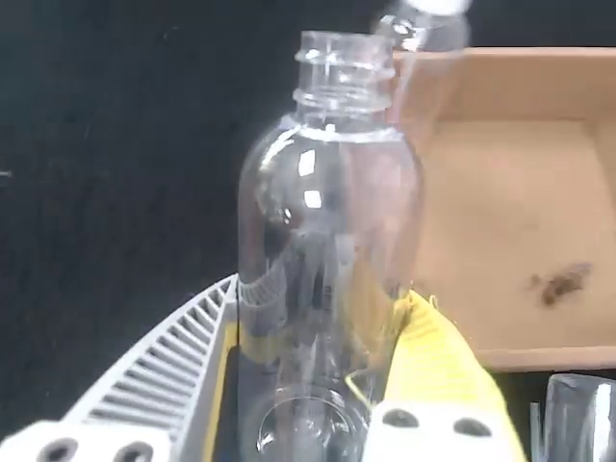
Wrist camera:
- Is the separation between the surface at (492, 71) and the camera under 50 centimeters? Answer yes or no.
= Yes.
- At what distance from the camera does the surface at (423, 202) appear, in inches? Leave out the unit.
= 9.8
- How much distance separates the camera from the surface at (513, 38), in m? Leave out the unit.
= 0.301
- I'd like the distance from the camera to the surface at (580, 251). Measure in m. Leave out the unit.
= 0.238
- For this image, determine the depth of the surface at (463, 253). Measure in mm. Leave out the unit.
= 238
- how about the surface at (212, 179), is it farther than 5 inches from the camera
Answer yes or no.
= Yes.
